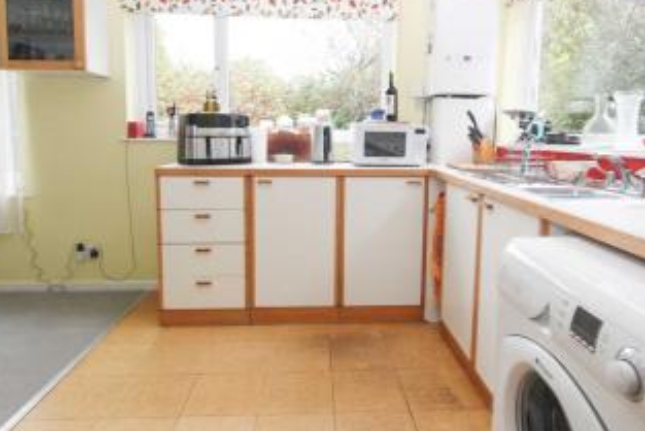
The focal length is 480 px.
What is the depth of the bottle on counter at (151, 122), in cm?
302.5
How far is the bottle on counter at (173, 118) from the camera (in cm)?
302.5
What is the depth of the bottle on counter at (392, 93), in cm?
292.6
